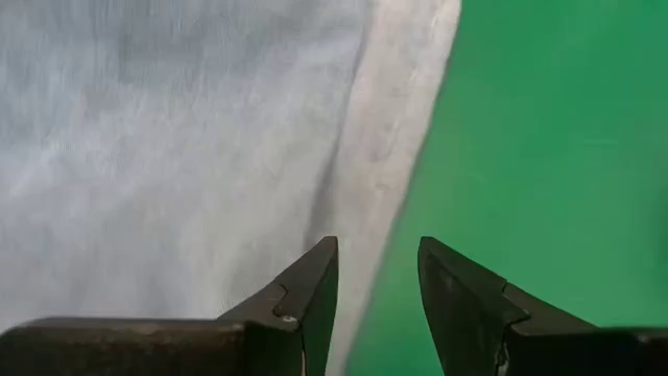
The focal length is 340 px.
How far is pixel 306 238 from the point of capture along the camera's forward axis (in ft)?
0.59

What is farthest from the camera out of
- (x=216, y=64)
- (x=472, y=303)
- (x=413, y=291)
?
(x=216, y=64)

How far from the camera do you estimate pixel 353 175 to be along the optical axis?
0.643 feet

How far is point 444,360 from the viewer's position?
0.269 feet

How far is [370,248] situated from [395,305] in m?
0.03

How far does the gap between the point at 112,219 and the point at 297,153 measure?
112 mm

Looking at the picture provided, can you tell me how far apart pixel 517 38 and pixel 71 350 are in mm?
294

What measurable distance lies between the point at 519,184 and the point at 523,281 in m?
0.06

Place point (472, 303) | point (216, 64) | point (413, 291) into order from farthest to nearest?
point (216, 64) → point (413, 291) → point (472, 303)

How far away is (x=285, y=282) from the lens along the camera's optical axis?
0.233ft

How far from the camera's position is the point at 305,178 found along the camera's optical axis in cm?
19.6

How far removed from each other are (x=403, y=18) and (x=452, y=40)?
0.04 m

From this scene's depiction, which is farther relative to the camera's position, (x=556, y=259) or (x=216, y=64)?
(x=216, y=64)

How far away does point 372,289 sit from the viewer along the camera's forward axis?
0.540 feet

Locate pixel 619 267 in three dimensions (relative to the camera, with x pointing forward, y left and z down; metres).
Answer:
(0.163, -0.138, 0.037)

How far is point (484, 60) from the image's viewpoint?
23.6 centimetres

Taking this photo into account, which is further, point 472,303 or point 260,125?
point 260,125

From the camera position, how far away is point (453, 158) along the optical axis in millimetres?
198

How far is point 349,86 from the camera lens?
22.6cm

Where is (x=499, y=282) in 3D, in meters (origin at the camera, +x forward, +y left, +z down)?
(0.072, -0.035, 0.019)

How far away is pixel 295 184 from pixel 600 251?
16.1 centimetres

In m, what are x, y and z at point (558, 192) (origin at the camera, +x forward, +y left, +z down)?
(0.183, -0.122, 0.001)

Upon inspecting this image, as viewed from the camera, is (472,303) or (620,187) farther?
(620,187)
